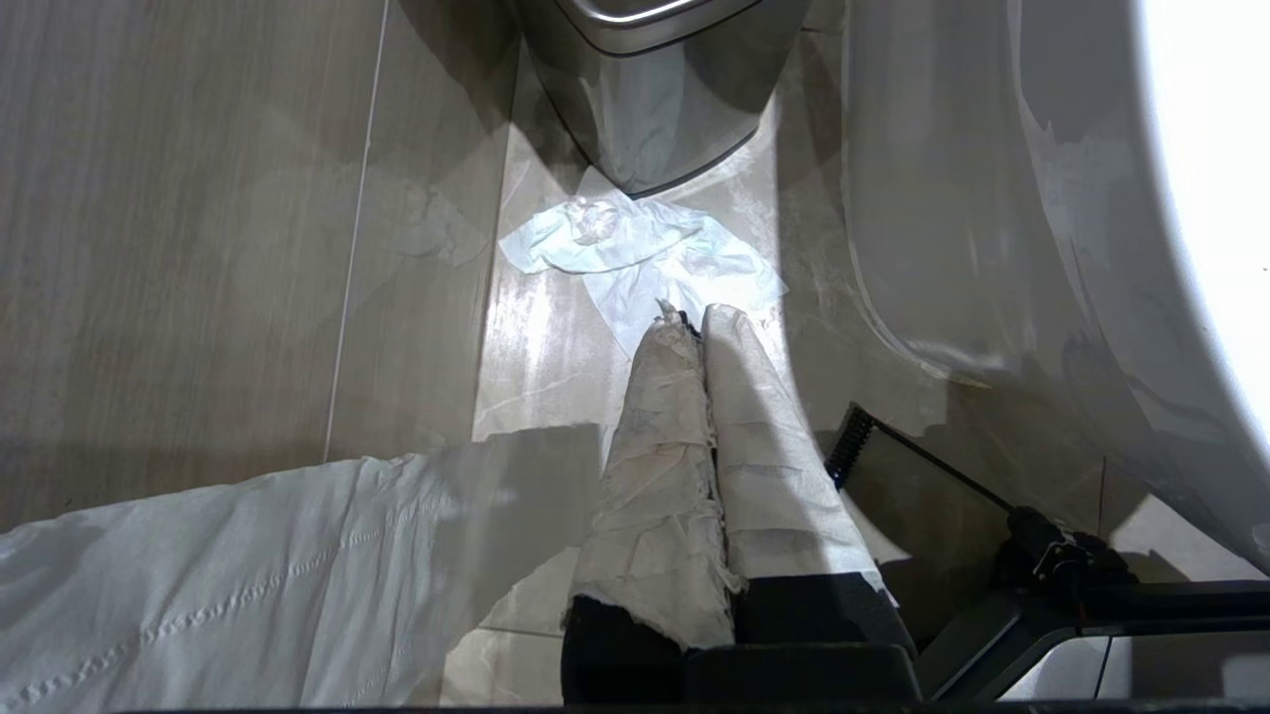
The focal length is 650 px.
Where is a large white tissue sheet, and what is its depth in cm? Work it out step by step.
Pixel: (650, 251)
Edge pixels: (603, 316), (688, 208)
Span in the image = sqrt((688 - 603)^2 + (316 - 208)^2) = 137 px
Real span: about 13.5 cm
Distance = focal length * real span / span in the image = 650 * 13.5 / 137 = 64.1 cm
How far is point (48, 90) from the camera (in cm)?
18.6
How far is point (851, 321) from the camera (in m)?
0.646
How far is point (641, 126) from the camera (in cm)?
48.1
